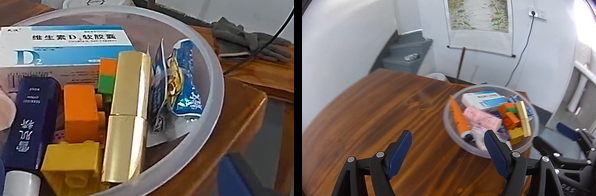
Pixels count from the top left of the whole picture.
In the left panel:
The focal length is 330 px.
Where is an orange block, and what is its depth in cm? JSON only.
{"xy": [81, 114], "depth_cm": 18.6}
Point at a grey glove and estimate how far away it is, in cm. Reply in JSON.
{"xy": [250, 38], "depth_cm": 76.9}
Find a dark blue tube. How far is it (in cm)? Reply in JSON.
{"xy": [30, 126], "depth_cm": 19.1}
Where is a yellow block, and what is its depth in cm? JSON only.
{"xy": [74, 167], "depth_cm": 17.2}
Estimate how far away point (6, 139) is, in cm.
19.0
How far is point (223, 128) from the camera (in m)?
0.220
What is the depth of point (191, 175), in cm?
19.3
